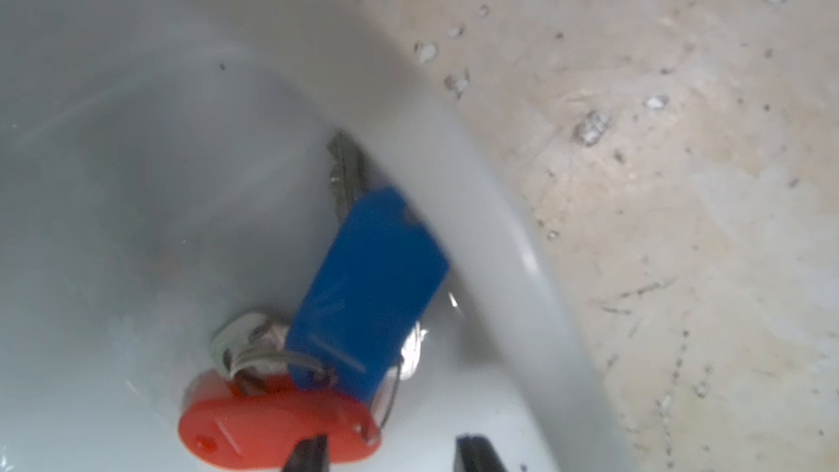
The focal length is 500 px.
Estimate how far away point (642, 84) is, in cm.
9.2
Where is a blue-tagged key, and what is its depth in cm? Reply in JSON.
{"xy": [385, 264], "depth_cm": 10.1}
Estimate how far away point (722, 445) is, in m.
0.114
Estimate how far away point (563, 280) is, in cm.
10.4
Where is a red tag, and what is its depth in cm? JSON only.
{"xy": [240, 432], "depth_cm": 11.5}
